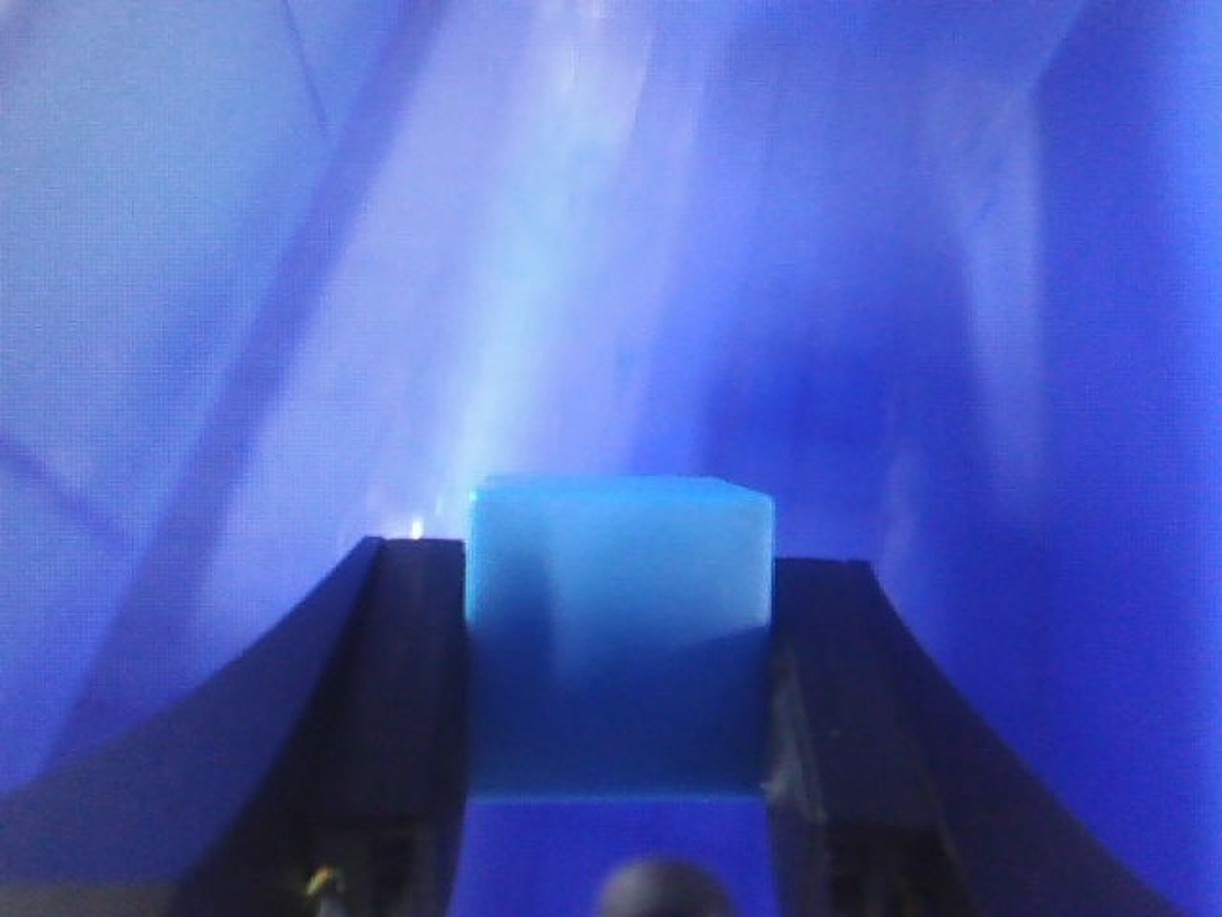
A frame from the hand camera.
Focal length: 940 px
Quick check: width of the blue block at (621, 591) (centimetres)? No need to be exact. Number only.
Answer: 3
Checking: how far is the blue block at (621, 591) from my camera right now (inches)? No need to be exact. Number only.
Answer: 4
